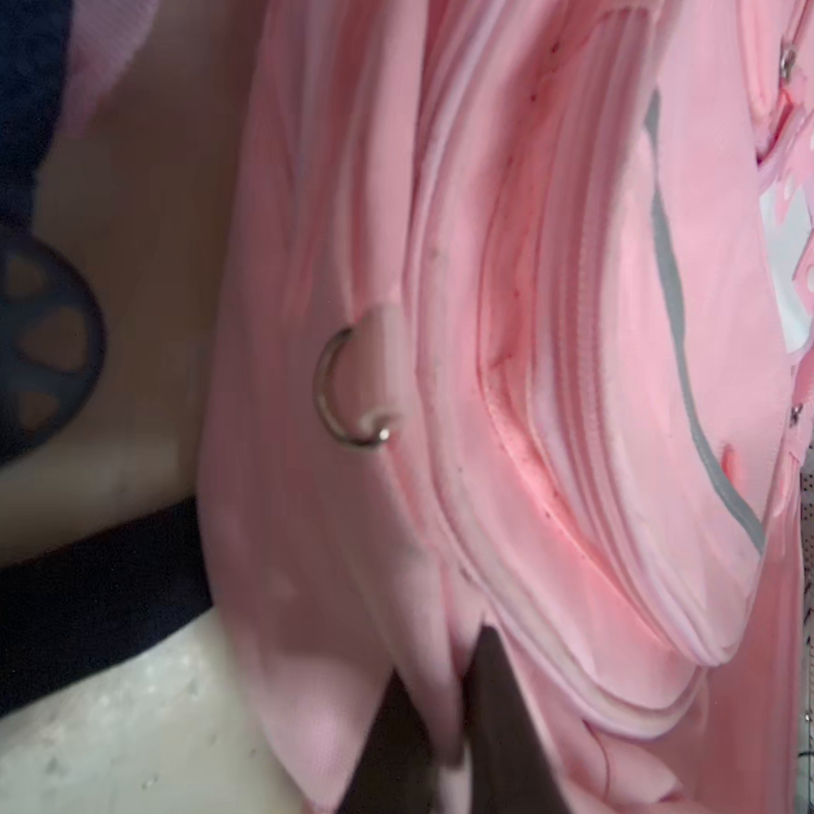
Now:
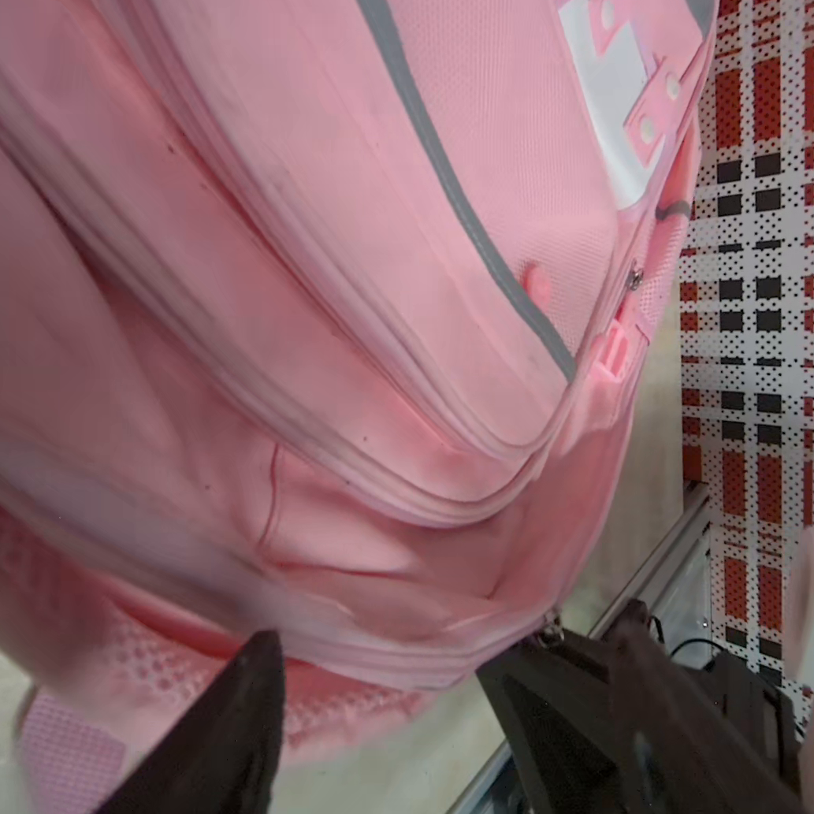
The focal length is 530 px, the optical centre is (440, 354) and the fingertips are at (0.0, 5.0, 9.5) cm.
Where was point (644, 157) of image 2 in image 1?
[809, 304]
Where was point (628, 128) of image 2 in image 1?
[797, 280]
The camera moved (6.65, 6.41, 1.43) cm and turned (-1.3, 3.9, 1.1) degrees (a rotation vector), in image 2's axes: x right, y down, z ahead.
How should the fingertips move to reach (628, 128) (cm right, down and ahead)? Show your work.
In image 1: (797, 280)
Lens distortion: small
Corrected for the turn = (797, 280) rotated by (1.3, -3.9, -1.1) degrees = (746, 265)
Disparity in y = 265 - 128 = 137 px
Pixels from centre = 265 - 354 = -89 px
Depth = (focal length * move down - pixels from centre * move ahead) / disparity = (530 * 6.41 - (-89) * 1.43) / 137 = (3397.3 - (-127.27)) / 137 = 3524.57 / 137 = 25.7 cm
Right of the camera: about 9.2 cm
Down from the camera: about -10.3 cm
From the fingertips = (right, down, depth) - fingertips = (9.2, -10.3, 25.7) - (0.0, 5.0, 9.5) = (9.2, -15.3, 16.2) cm
Would the fingertips close on that exact spot? no
